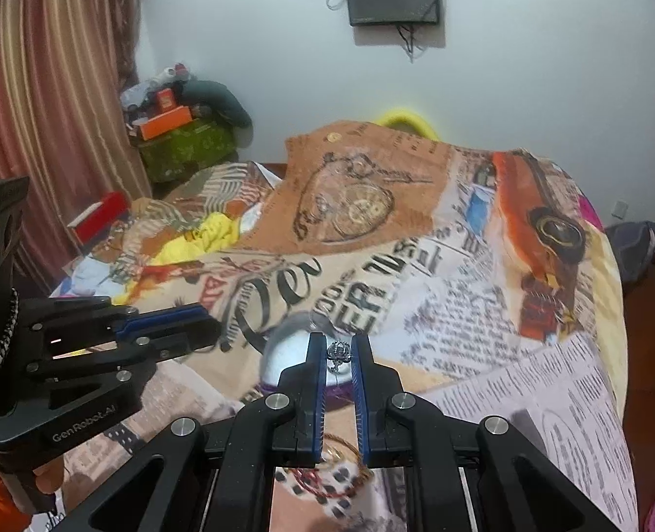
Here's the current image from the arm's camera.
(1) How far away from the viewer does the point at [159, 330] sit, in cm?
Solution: 13.6
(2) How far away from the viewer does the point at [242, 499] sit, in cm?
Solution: 4.6
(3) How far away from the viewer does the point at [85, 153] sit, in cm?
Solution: 125.8
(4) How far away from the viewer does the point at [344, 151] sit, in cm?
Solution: 64.8
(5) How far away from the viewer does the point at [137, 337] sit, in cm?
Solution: 12.9
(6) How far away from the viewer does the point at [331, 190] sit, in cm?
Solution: 62.7
